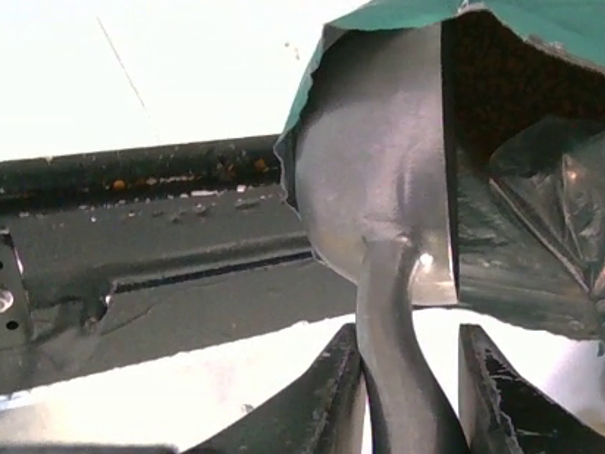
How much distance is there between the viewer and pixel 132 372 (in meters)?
0.456

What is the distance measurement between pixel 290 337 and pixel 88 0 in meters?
0.264

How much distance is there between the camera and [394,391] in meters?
0.113

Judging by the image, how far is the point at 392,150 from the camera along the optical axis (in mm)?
147

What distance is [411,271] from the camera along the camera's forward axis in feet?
0.473

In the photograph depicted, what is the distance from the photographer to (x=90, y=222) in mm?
407

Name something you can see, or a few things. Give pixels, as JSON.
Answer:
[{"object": "pet food", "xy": [529, 72]}]

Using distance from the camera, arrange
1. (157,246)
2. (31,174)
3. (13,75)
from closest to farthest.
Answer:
1. (13,75)
2. (31,174)
3. (157,246)

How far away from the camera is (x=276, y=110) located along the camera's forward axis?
0.425m

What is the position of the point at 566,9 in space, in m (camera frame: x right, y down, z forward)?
(0.056, -0.047, 0.129)

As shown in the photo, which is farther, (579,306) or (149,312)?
(149,312)

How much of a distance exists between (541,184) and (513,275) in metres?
0.029

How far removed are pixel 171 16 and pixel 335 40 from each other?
24.1cm

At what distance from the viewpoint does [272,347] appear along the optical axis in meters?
0.494

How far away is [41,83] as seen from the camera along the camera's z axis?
0.370 metres

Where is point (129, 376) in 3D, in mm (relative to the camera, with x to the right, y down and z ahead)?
(-116, 103, 457)

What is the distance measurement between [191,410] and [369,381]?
397 mm
